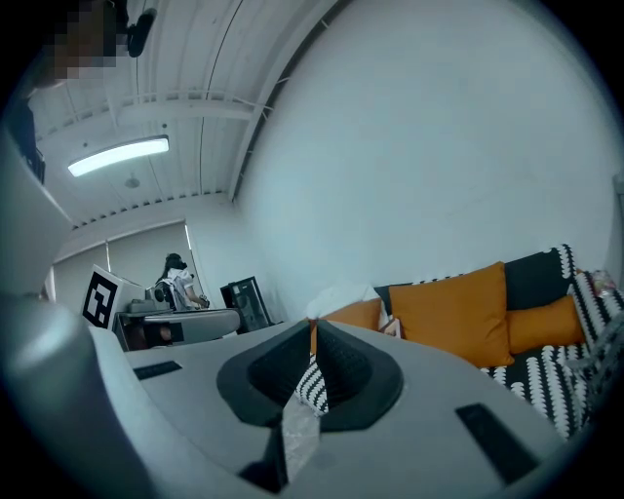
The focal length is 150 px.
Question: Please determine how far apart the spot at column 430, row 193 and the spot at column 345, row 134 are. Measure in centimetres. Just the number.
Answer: 63.3

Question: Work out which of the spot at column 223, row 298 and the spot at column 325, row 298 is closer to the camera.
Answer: spot at column 325, row 298

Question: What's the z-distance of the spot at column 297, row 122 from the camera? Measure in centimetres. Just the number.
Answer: 106.2

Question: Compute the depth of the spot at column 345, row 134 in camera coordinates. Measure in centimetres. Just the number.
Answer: 79.9

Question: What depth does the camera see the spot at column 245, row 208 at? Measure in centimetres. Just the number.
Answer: 248.3

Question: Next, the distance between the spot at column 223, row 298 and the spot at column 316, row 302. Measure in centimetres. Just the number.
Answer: 164.6

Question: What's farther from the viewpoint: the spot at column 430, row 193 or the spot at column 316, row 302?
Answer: spot at column 316, row 302

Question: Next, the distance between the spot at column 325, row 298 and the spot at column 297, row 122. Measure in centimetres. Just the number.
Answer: 150.5

